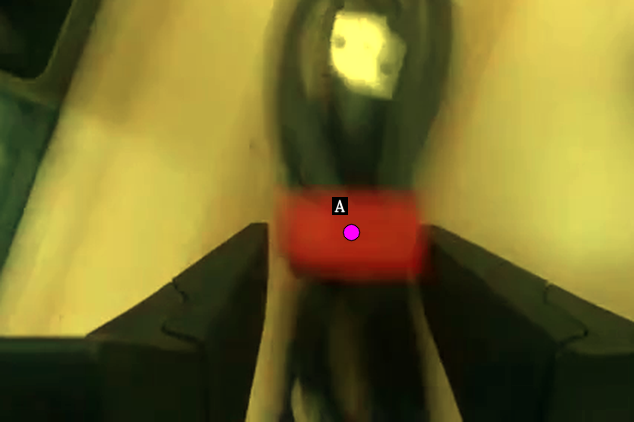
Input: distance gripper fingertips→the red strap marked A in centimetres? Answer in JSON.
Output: {"answer_cm": 2.1}
